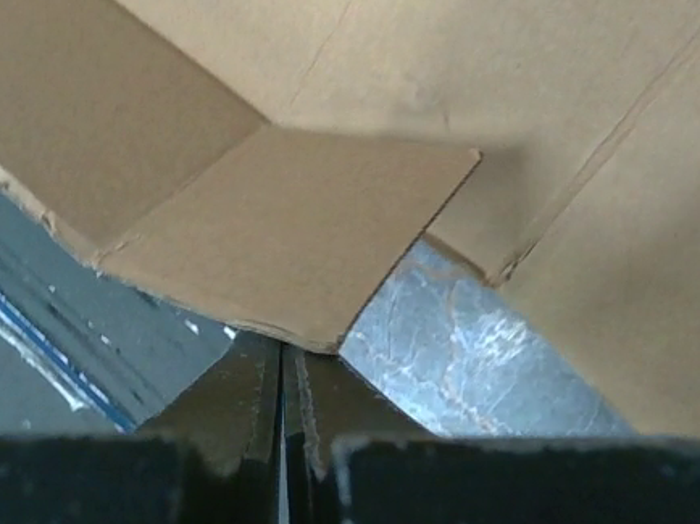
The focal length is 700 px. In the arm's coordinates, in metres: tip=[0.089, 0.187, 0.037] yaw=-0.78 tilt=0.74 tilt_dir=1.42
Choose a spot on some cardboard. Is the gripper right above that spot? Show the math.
Cardboard: pixel (257, 220)
Where the gripper would land: (340, 265)
Gap right in the image ≈ -0.003 m
Gap up in the image ≈ 0.021 m
Image right, in the arm's axes = (cos(yaw), sin(yaw)) = (cos(-0.78), sin(-0.78)) = (0.711, -0.703)
Image up, in the arm's axes = (-sin(yaw), cos(yaw)) = (0.703, 0.711)
Move = gap right × image right + gap up × image up = -0.003 × (0.711, -0.703) + 0.021 × (0.703, 0.711) = (0.013, 0.017) m
Target = tip + move = (0.089, 0.187) + (0.013, 0.017) = (0.102, 0.204) m
Distance to move = √(0.013² + 0.017²) = 0.021 m
Lined up (within 0.02 m)? 0.021 ≥ 0.02, so no
